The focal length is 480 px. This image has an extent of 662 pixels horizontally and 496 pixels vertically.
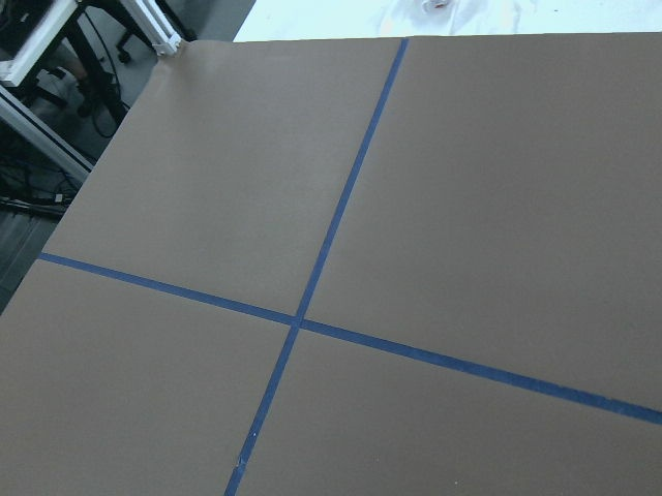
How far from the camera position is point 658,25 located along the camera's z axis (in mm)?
633

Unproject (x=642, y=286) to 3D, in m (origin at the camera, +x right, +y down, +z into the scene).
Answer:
(0.253, 0.029, 0.390)

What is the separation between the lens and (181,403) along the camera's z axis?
18.49 inches

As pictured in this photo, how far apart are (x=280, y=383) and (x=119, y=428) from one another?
0.572 feet

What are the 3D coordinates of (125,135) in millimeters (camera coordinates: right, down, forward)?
(-302, -169, 706)

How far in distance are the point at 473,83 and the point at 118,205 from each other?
0.47 meters

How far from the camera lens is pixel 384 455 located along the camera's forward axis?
1.279ft

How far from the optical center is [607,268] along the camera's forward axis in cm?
40.6

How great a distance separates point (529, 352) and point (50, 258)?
22.91 inches

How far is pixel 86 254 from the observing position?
61.0 centimetres

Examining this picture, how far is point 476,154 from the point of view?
50.3 centimetres

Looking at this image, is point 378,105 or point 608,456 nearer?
point 608,456

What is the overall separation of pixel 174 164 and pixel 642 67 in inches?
21.82

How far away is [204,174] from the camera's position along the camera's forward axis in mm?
615

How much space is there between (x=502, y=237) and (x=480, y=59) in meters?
0.24

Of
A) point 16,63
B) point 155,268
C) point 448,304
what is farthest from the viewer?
point 16,63

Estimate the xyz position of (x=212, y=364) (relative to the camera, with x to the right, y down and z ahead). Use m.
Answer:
(-0.119, 0.113, 0.480)

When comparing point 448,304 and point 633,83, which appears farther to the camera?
point 633,83

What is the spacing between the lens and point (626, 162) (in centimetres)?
44.6

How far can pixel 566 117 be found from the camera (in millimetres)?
489

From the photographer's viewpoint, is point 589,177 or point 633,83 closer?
point 589,177

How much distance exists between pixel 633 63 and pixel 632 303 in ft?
0.88

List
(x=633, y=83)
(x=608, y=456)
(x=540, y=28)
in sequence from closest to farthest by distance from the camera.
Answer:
(x=608, y=456)
(x=633, y=83)
(x=540, y=28)
